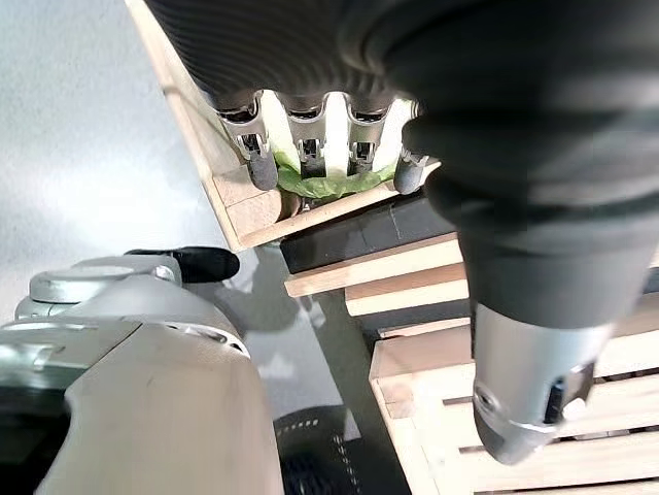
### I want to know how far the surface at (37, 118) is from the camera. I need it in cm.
Close to 56.4 centimeters.

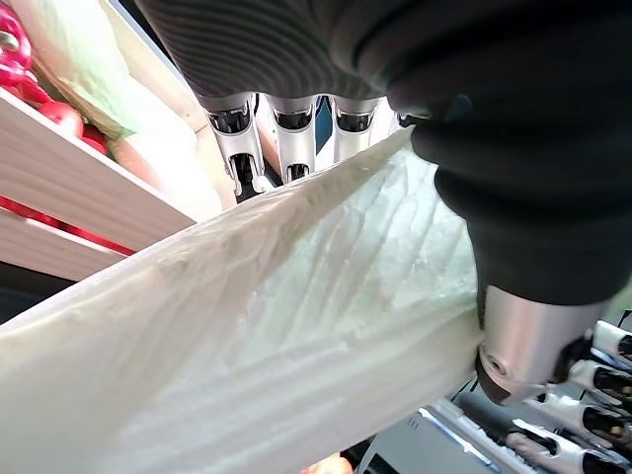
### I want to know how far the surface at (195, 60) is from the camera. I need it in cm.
Close to 8.2 centimeters.

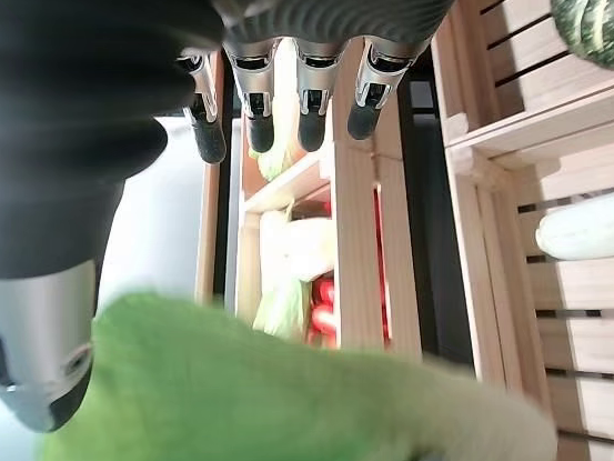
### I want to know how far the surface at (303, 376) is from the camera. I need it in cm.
Close to 12.5 centimeters.

